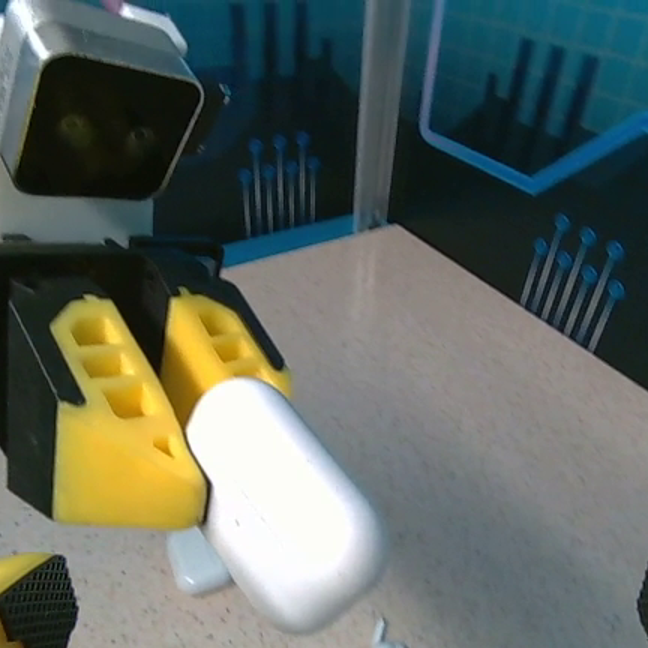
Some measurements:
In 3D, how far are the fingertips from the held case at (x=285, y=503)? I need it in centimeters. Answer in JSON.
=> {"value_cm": 3.8}
